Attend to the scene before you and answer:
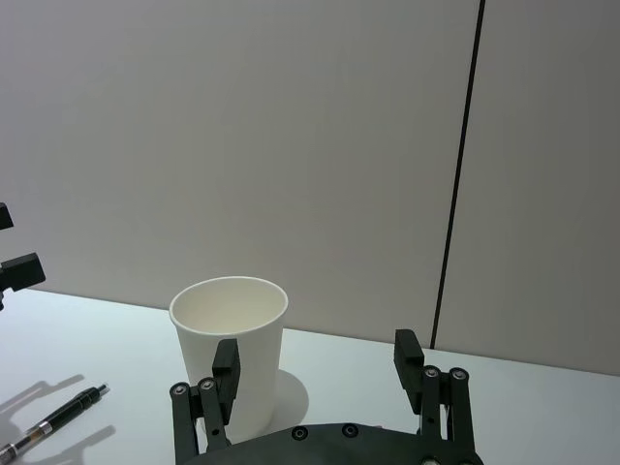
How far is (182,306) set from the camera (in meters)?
0.31

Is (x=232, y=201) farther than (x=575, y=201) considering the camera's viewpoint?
Yes

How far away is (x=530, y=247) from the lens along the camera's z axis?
0.36 meters

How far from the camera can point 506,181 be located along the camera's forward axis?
35.0 cm

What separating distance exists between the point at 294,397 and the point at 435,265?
0.19 metres

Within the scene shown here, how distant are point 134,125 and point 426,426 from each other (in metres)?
0.42

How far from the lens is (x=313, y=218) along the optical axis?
1.343 ft

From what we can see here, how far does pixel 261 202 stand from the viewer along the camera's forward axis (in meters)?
0.42

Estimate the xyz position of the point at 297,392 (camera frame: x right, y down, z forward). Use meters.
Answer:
(-0.009, 0.153, 0.363)

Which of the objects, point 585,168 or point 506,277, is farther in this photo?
point 506,277

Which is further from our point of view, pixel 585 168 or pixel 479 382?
pixel 479 382

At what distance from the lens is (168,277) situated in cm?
48.3

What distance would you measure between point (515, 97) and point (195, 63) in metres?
0.30

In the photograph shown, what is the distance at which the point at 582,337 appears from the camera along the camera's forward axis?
0.38m

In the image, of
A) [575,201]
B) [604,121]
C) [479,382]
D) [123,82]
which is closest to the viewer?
[604,121]

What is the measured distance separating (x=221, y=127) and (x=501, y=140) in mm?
272

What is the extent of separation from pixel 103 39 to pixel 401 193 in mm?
349

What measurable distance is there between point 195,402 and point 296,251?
0.30 m

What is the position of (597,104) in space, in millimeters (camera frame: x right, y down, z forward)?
(239, -106, 311)

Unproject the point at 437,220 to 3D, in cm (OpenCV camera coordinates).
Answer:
(12.9, -1.2, 37.8)

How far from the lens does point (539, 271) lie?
37.0 centimetres

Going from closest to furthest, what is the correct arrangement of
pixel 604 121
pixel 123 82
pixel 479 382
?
pixel 604 121, pixel 479 382, pixel 123 82

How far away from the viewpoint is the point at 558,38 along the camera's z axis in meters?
0.30
